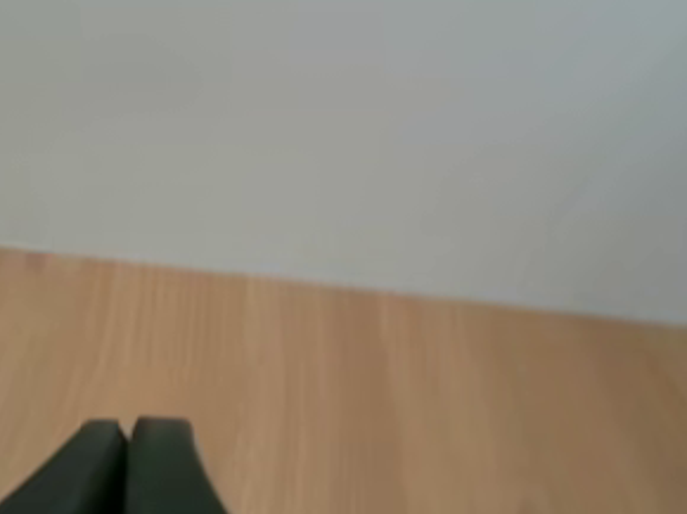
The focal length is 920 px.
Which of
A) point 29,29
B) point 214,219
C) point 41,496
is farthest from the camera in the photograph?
point 214,219

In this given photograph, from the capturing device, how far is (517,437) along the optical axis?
508mm

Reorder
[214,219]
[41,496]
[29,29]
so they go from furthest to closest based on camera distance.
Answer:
[214,219], [29,29], [41,496]

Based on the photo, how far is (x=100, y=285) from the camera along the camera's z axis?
21.55 inches

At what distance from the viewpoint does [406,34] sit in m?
0.50

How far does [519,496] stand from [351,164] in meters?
0.20

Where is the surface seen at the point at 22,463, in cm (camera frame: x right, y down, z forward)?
(-15.2, 9.8, 42.5)

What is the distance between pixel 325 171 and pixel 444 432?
0.16 m

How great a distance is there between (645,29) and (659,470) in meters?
0.23

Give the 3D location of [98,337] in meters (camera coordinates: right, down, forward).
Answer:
(-0.138, 0.045, 0.509)

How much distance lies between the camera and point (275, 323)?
0.55 metres

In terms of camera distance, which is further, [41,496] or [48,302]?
[48,302]

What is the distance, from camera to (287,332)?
1.782 ft

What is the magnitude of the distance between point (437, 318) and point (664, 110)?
0.18 m

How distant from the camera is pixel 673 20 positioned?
507mm

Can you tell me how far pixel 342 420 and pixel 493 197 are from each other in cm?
16.7

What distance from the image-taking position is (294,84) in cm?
51.0

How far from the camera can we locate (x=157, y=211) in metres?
0.55

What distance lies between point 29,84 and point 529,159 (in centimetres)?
29.1

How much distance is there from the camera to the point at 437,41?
1.647ft

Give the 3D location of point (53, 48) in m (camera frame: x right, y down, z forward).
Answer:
(-0.160, -0.115, 0.486)

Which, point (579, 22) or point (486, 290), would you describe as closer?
point (579, 22)

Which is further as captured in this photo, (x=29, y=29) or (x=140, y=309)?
(x=140, y=309)
